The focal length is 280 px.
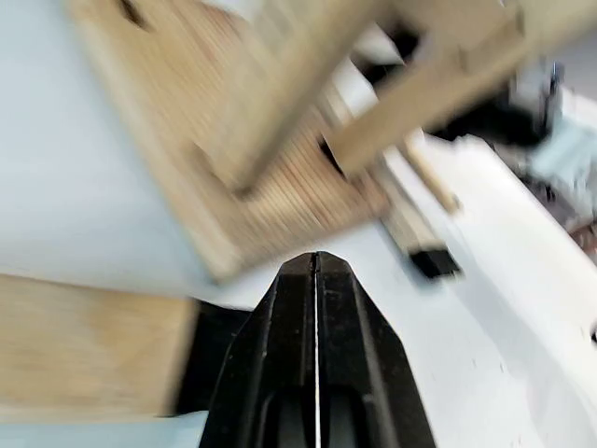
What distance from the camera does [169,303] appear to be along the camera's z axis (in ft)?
0.342

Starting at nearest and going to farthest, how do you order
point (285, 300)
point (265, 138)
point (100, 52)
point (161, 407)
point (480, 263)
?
point (285, 300), point (161, 407), point (265, 138), point (100, 52), point (480, 263)

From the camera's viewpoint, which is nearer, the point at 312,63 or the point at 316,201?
the point at 312,63

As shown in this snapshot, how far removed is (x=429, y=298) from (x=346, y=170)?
111mm

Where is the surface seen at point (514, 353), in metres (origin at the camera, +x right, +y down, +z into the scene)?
(0.162, 0.088, 0.224)

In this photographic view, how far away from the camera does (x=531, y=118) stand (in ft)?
0.647

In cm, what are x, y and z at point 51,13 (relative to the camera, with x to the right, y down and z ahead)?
(-15.7, -13.9, 16.7)

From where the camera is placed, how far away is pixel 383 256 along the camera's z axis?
0.206m

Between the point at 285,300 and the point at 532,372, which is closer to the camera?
the point at 285,300

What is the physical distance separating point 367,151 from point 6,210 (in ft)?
0.604

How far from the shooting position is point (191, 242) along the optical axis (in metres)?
0.131

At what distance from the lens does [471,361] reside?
191mm

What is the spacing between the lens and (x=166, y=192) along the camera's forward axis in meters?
0.134

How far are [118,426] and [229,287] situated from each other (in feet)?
0.197

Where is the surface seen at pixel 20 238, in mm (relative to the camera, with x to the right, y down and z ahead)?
(-101, -1, 99)

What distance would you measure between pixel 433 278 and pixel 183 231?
0.173 meters

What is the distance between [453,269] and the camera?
21.7 cm

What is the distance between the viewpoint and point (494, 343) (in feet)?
0.715

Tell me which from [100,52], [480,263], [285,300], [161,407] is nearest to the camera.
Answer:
[285,300]

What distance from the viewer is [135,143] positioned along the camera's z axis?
0.468 feet

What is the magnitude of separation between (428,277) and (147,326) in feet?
0.607

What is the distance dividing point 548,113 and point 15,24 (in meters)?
0.333
